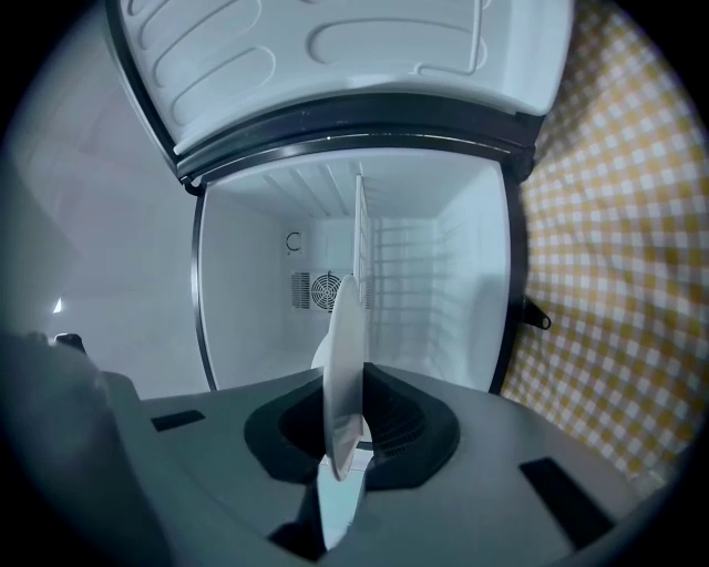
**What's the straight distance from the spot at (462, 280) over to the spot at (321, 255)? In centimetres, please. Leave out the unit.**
29.7

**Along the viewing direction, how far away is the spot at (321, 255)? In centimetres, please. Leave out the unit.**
38.8

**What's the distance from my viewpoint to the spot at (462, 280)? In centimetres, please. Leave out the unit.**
24.9

